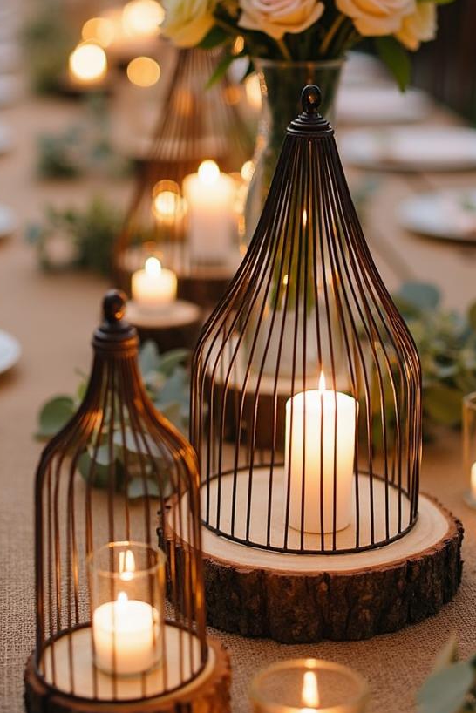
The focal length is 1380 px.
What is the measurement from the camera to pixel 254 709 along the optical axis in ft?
2.71

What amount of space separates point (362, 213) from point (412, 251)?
0.14 metres

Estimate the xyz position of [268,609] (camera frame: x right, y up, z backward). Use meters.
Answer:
(0.02, -0.19, -1.06)

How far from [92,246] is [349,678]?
1335 millimetres

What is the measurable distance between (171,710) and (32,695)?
92mm

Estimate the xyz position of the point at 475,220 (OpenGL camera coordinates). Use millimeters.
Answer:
(387, 221, -2249)

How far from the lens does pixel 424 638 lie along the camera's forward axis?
107cm

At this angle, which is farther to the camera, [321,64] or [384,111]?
[384,111]

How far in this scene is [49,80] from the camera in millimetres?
3567

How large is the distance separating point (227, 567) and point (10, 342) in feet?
2.42

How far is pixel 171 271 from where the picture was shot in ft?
5.80

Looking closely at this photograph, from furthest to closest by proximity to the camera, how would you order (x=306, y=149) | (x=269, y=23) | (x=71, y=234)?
(x=71, y=234) → (x=269, y=23) → (x=306, y=149)

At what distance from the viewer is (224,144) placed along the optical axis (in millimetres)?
2603

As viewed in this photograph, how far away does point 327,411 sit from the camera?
3.57ft

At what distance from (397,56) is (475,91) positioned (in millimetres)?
2415

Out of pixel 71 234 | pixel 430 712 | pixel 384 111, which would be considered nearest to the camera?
pixel 430 712

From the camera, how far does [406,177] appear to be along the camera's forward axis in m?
2.70

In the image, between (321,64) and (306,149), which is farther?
(321,64)

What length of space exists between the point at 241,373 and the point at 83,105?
2195mm

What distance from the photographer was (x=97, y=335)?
86cm

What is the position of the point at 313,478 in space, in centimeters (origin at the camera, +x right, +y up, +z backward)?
(6, -10, -110)

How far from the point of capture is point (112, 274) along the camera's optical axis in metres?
2.00

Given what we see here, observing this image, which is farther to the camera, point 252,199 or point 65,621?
point 252,199
